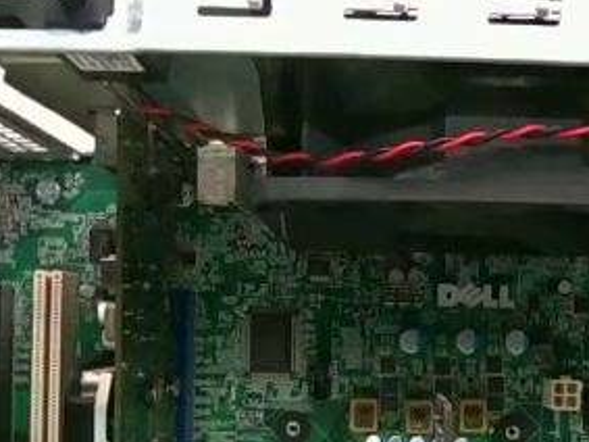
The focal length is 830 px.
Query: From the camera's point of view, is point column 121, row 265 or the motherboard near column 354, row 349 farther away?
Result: Probably the motherboard near column 354, row 349.
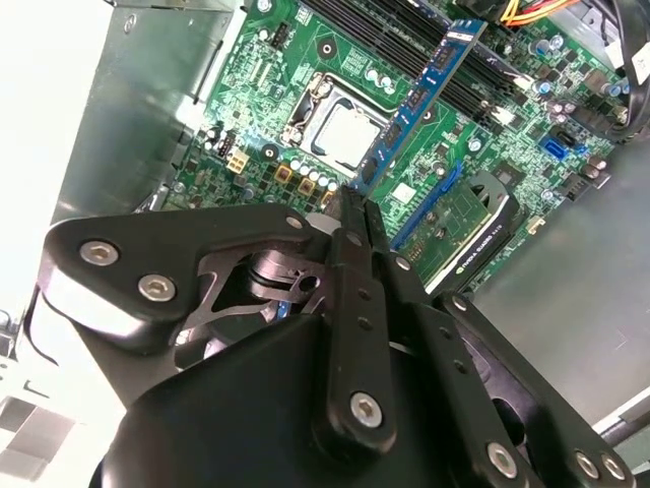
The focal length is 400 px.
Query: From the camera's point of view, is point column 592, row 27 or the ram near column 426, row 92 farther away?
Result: Probably point column 592, row 27.
